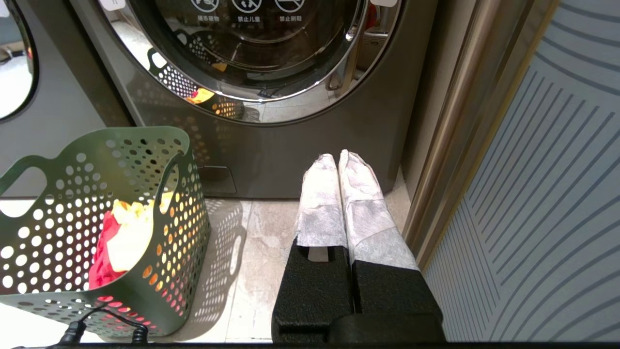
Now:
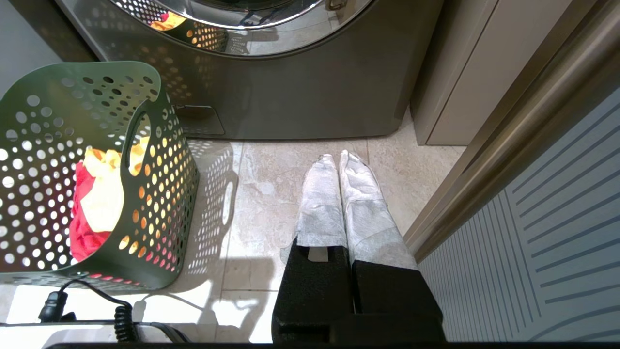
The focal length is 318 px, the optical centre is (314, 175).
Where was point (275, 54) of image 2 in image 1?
[282, 122]
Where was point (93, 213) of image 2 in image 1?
[117, 254]
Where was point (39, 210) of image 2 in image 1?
[68, 252]
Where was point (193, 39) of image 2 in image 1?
[217, 111]
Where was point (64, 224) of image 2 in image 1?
[85, 268]
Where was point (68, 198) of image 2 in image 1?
[92, 245]
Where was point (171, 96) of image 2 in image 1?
[194, 156]
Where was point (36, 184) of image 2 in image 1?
[69, 228]
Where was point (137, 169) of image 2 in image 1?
[165, 209]
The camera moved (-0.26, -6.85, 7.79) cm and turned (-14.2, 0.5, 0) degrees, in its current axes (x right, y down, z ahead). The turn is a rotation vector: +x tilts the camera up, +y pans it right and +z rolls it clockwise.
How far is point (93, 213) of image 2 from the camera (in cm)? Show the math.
Match in image 1: (117, 254)
Lens distortion: small
Without the rotation = (117, 254) rotated by (14.2, -0.5, 0) degrees = (119, 174)
Disparity in y = 174 - 213 = -39 px
Pixels from centre = 174 - 175 = -1 px
Depth = (focal length · move down - pixels from centre · move ahead) / disparity = (318 · (-6.85) - (-1) · 7.79) / (-39) = (-2178.3 - (-7.79)) / (-39) = -2170.51 / (-39) = 55.7 cm
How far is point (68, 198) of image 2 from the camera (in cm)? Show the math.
Match in image 1: (92, 245)
Lens distortion: small
Without the rotation = (92, 245) rotated by (14.2, -0.5, 0) degrees = (93, 165)
Disparity in y = 165 - 198 = -33 px
Pixels from centre = 165 - 175 = -10 px
Depth = (focal length · move down - pixels from centre · move ahead) / disparity = (318 · (-6.85) - (-10) · 7.79) / (-33) = (-2178.3 - (-77.9)) / (-33) = -2100.4 / (-33) = 63.6 cm
